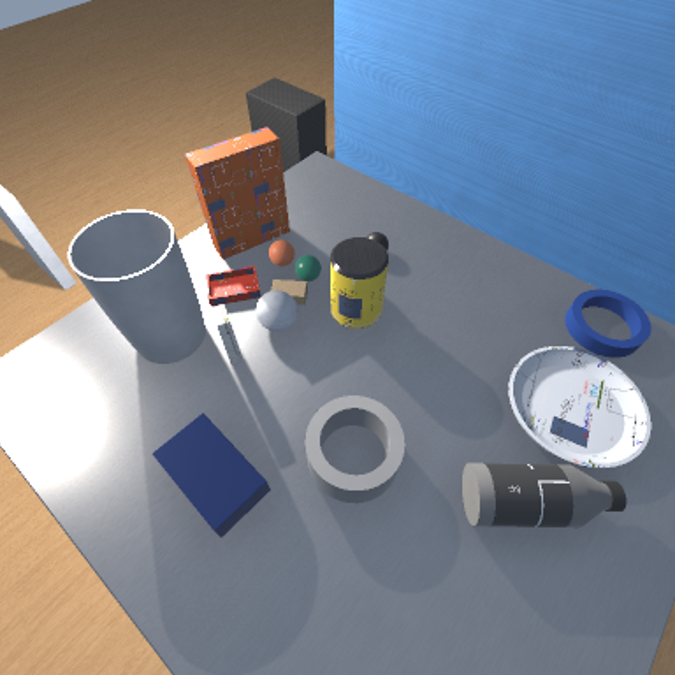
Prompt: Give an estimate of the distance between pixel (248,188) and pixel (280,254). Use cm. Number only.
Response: 10.2

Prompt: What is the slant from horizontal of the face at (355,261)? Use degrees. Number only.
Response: 0

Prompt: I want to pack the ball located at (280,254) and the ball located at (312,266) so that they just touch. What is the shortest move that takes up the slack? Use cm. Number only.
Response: 1.3

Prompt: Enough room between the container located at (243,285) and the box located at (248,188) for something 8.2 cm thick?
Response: no

